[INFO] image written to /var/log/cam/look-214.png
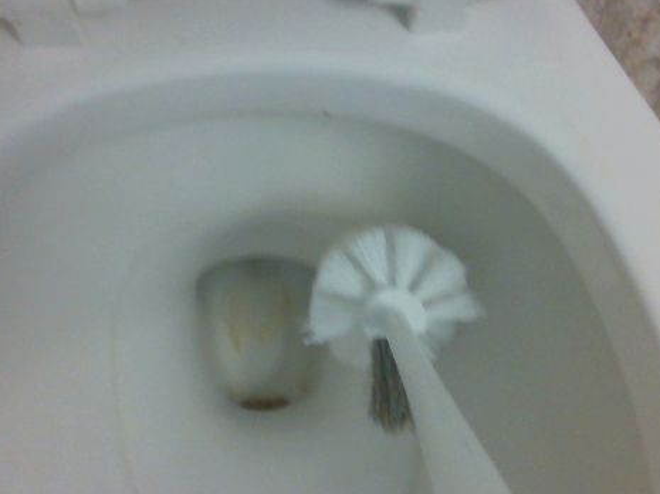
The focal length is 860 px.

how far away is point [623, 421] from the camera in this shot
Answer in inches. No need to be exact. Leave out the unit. 13
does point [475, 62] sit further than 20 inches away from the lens no
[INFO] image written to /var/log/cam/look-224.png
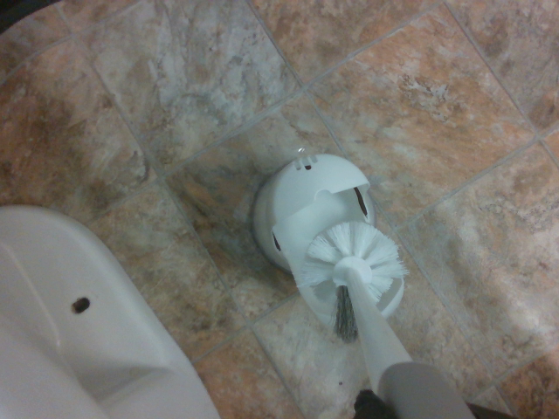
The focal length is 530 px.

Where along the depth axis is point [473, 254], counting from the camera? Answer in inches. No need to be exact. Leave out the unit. 19
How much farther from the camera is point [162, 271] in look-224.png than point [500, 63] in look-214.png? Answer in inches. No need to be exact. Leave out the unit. 6
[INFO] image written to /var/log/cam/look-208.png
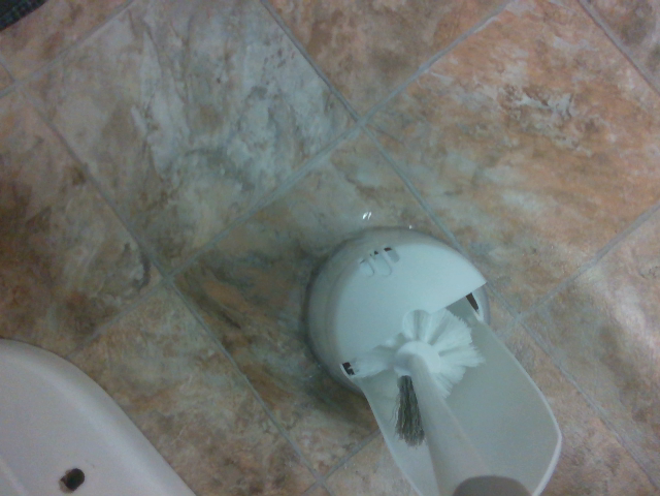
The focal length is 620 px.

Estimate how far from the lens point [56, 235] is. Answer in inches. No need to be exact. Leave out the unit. 16
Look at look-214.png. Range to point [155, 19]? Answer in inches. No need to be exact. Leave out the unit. 12
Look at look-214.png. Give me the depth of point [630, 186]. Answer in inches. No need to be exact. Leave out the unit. 13
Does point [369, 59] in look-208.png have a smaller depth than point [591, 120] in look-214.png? no
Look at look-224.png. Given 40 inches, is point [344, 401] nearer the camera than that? yes
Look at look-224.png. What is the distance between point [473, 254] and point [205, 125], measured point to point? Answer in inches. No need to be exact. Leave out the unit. 11
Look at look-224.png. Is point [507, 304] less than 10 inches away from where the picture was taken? no
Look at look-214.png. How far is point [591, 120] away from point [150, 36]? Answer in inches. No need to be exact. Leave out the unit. 6
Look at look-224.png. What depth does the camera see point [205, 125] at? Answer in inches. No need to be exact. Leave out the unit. 20
